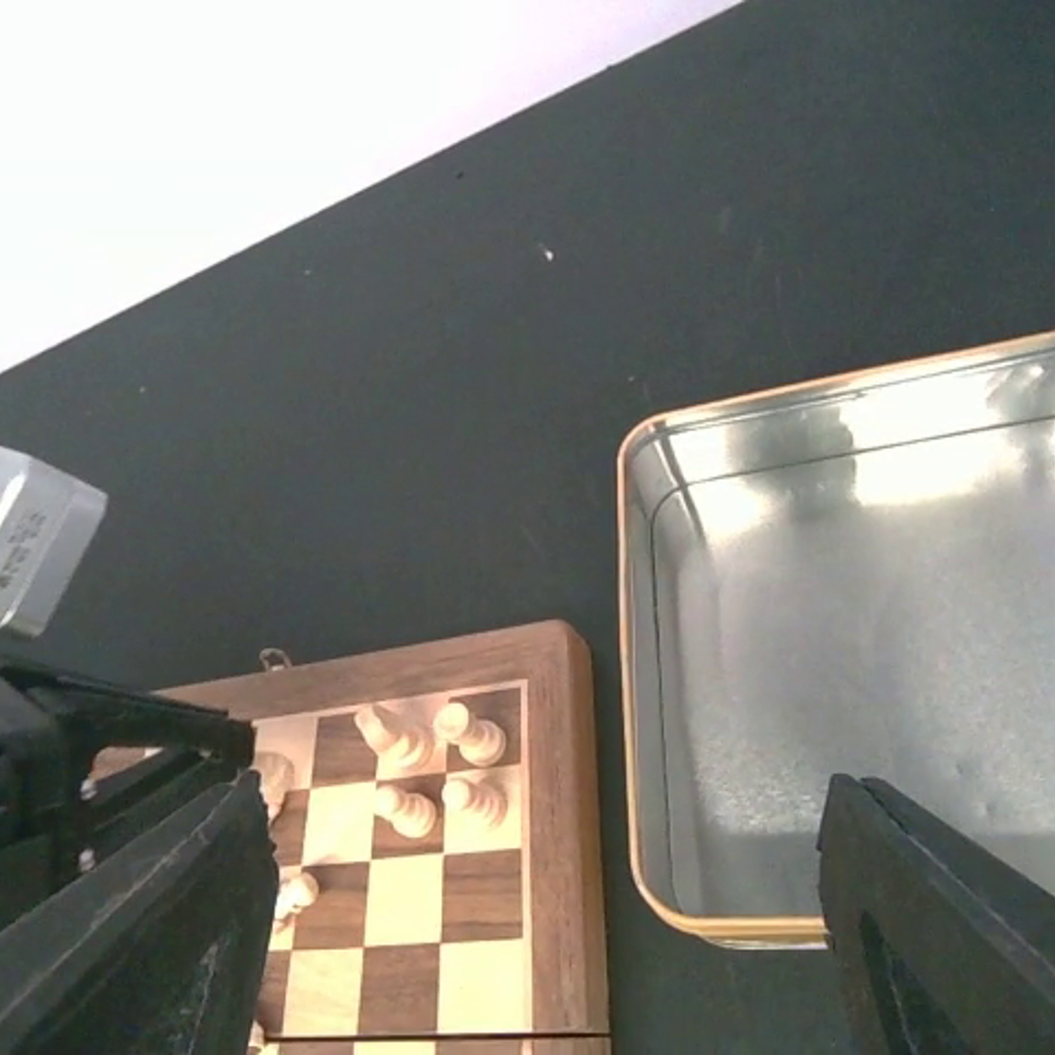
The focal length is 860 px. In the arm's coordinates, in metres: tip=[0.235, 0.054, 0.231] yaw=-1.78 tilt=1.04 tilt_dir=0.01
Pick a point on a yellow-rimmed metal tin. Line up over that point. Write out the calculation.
Yellow-rimmed metal tin: at (631, 660)
Going straight down, the gripper lands at: (784, 978)
Error right in the picture ≈ -0.030 m
Error up in the picture ≈ 0.094 m
Picture right, in the arm's axes = (cos(yaw), sin(yaw)) = (cos(-1.78), sin(-1.78)) = (-0.208, -0.978)
Picture up, in the arm's axes = (-sin(yaw), cos(yaw)) = (0.978, -0.208)
Move = error right × picture right + error up × picture up = -0.030 × (-0.208, -0.978) + 0.094 × (0.978, -0.208) = (0.098, 0.010) m
Goal = tip + move = (0.235, 0.054) + (0.098, 0.010) = (0.333, 0.064) m
Length of the move = √(0.098² + 0.010²) = 0.099 m
Already lined up (within 0.02 m)? 0.099 ≥ 0.02, so no
